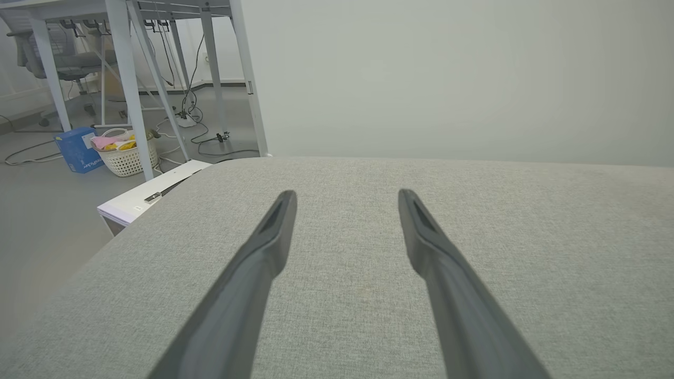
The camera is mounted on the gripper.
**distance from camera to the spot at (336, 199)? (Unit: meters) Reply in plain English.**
The range from the camera to the spot at (336, 199) is 0.354m.

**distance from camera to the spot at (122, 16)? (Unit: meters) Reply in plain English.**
The range from the camera to the spot at (122, 16) is 0.800m.

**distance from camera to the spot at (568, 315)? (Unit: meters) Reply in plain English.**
The range from the camera to the spot at (568, 315) is 0.203m.

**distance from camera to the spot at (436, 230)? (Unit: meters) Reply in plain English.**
The range from the camera to the spot at (436, 230) is 0.082m.

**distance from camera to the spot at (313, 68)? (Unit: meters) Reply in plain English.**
The range from the camera to the spot at (313, 68) is 0.636m.

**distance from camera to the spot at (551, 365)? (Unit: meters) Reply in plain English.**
The range from the camera to the spot at (551, 365) is 0.175m.

